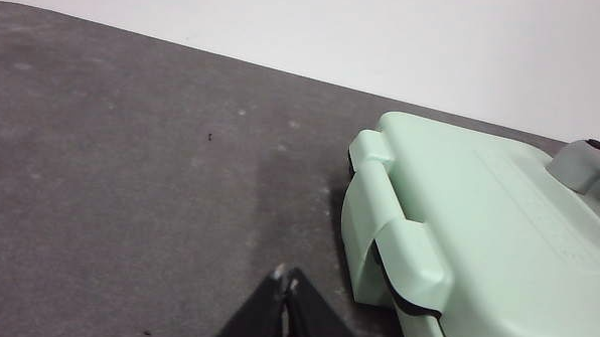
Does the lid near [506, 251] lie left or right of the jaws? The lid near [506, 251]? right.
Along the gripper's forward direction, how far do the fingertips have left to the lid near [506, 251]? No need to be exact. 4 in.
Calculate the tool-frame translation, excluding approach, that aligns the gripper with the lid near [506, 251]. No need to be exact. Shift 5 in to the right and 2 in down.
